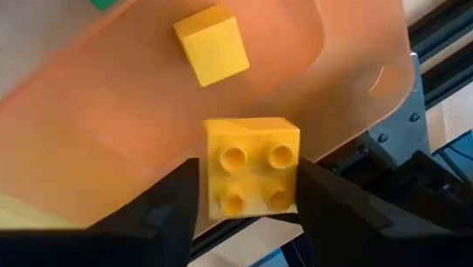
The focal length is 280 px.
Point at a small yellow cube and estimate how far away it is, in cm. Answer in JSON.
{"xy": [210, 45], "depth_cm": 14.3}
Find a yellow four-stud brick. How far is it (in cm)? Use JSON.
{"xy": [252, 169], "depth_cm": 9.4}
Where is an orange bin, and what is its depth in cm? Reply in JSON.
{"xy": [76, 132], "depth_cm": 18.9}
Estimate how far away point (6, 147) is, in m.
0.181
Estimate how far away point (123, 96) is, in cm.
18.4
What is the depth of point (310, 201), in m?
0.095
